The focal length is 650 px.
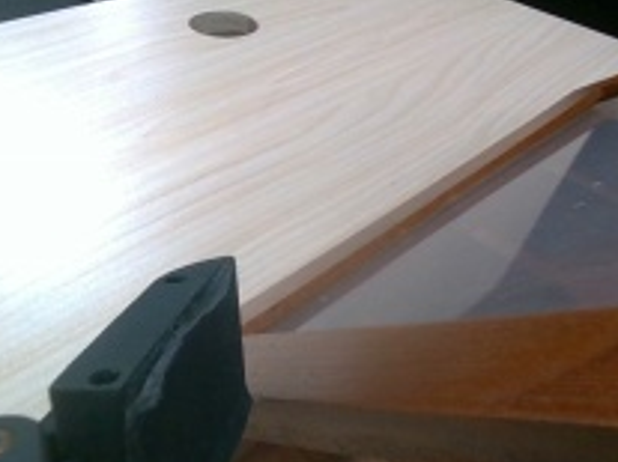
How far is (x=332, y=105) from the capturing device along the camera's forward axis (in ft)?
1.33

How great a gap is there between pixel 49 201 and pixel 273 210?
0.10 meters

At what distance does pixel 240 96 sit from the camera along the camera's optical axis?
1.342ft

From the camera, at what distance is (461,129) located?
1.294 feet

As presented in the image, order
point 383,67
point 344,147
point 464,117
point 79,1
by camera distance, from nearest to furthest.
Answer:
point 344,147 < point 464,117 < point 383,67 < point 79,1

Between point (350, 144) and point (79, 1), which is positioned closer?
point (350, 144)

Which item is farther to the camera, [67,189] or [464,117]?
[464,117]

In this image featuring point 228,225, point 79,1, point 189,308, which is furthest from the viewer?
point 79,1

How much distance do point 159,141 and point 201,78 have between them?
0.08m

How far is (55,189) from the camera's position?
0.33 metres

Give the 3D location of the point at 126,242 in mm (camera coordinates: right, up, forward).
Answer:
(-79, -6, 299)

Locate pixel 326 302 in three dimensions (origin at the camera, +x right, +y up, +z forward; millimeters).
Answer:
(6, -21, 193)

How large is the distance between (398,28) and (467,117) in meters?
0.14

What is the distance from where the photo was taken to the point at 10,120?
14.73 inches

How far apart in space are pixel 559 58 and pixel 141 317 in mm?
485

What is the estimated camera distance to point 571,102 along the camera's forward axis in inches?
12.06

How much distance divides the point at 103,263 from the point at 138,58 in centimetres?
20.3

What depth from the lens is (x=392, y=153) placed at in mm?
367

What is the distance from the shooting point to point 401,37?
49.8 centimetres

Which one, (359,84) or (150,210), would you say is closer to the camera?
(150,210)

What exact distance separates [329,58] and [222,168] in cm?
15.5

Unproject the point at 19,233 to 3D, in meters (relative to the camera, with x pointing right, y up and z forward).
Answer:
(-0.124, -0.002, 0.301)

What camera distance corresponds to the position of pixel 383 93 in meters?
0.42
